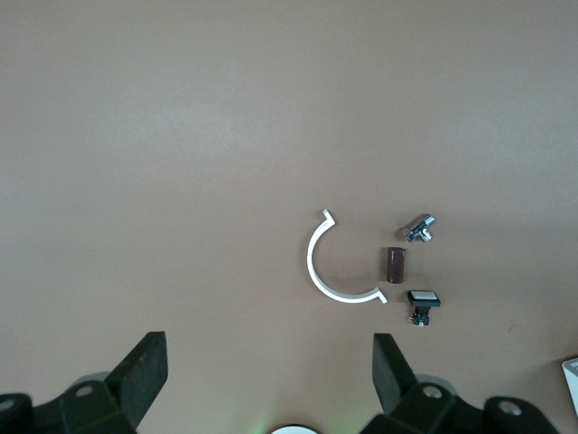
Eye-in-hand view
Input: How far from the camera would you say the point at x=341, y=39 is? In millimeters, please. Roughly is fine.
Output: 588 mm.
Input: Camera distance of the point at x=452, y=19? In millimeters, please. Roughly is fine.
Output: 572 mm.
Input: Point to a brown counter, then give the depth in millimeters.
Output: x=181, y=136, 631 mm
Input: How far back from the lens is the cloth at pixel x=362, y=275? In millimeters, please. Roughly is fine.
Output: Not in the image.
